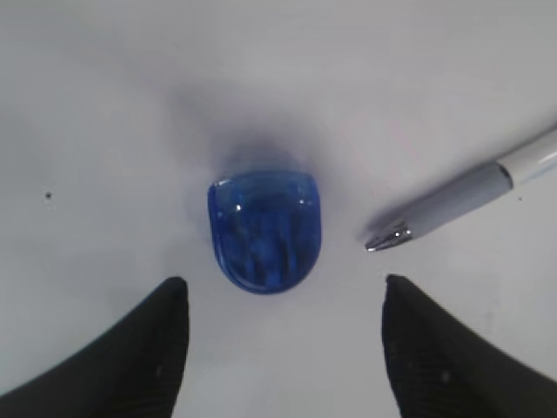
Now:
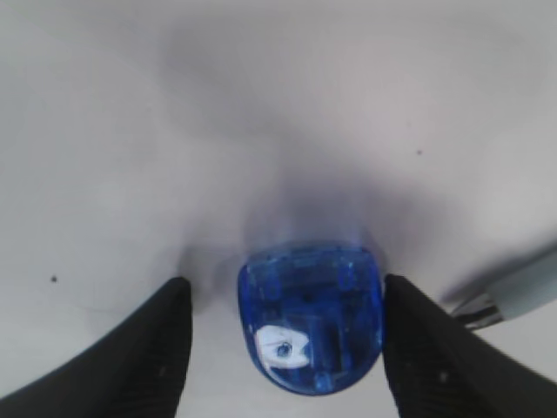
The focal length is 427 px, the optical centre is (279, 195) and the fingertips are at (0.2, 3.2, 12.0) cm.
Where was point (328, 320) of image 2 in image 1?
[278, 226]
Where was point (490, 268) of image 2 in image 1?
[402, 201]
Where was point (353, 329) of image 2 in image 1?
[299, 235]
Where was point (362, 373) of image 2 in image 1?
[304, 273]
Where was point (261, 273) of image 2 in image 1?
[226, 188]
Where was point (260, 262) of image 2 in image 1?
[225, 181]
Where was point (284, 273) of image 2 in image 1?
[244, 188]
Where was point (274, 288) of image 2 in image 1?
[237, 199]
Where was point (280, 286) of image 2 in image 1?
[242, 197]
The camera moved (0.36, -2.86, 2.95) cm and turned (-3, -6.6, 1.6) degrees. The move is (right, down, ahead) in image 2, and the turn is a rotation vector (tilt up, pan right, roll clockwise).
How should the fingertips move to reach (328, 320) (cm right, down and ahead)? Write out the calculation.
In image 1: (278, 226)
Lens distortion: small
Corrected for the turn = (278, 226) rotated by (3, 6.6, -1.6) degrees = (328, 203)
Parallax in y = 203 - 320 = -117 px
Pixels from centre = 203 - 195 = 8 px
Depth = (focal length × move down - pixels from centre × move ahead) / parallax = (427 × (-2.86) - 8 × 2.95) / (-117) = (-1221.22 - 23.6) / (-117) = -1244.82 / (-117) = 10.6 cm
Right of the camera = (x - centre x) × depth / focal length = (328 - 279) × 10.6 / 427 = 1.2 cm
Down from the camera = (y - centre y) × depth / focal length = (320 - 195) × 10.6 / 427 = 3.1 cm
From the fingertips = (right, down, depth) - fingertips = (1.2, 3.1, 10.6) - (0.2, 3.2, 12.0) = (1.0, -0.1, -1.4) cm
Is that point where the fingertips would close? yes
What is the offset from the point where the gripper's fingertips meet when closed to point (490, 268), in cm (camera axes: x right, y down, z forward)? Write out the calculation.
In image 1: (402, 201)
Lens distortion: small
Corrected for the turn = (402, 201) rotated by (3, 6.6, -1.6) degrees = (457, 174)
Parallax in y = 174 - 268 = -94 px
Pixels from centre = 174 - 195 = -21 px
Depth = (focal length × move down - pixels from centre × move ahead) / parallax = (427 × (-2.86) - (-21) × 2.95) / (-94) = (-1221.22 - (-61.95)) / (-94) = -1159.27 / (-94) = 12.3 cm
Right of the camera = (x - centre x) × depth / focal length = (490 - 279) × 12.3 / 427 = 6.1 cm
Down from the camera = (y - centre y) × depth / focal length = (268 - 195) × 12.3 / 427 = 2.1 cm
From the fingertips = (right, down, depth) - fingertips = (6.1, 2.1, 12.3) - (0.2, 3.2, 12.0) = (5.9, -1.1, 0.3) cm
Is that point where the fingertips would close? no
